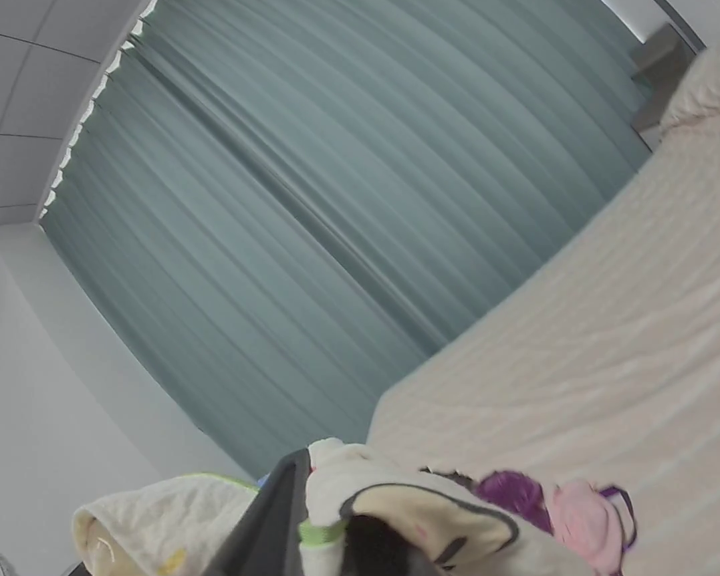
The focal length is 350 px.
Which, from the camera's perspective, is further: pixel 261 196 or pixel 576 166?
pixel 261 196

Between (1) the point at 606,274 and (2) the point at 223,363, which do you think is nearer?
(1) the point at 606,274

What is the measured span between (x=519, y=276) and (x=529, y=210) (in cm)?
29.2

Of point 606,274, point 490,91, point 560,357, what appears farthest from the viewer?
point 490,91

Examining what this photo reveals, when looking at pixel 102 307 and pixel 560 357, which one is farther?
pixel 102 307

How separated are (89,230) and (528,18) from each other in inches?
111.80

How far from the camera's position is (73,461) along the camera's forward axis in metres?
1.55

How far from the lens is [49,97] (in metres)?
1.39

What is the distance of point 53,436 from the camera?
153.5 centimetres

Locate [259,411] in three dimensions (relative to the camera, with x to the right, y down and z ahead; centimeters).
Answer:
(-60.2, 76.1, 199.2)

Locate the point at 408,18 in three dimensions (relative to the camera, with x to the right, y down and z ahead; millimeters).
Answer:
(258, -1208, 1318)

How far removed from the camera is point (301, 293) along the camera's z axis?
1742 mm

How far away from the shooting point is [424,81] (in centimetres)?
138.8

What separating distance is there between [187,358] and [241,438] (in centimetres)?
63.3

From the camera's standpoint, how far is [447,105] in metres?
1.40

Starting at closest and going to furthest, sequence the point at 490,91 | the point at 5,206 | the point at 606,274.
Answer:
1. the point at 606,274
2. the point at 490,91
3. the point at 5,206

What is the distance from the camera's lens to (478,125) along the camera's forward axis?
1.40m

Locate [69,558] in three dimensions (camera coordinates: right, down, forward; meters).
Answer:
(-1.496, 1.512, 1.162)

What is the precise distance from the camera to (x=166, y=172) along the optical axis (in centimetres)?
170.9

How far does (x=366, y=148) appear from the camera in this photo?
1.50 metres

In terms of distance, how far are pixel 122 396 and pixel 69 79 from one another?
6.669 ft

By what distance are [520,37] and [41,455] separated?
3.36 m

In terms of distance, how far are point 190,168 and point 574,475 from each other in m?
1.99
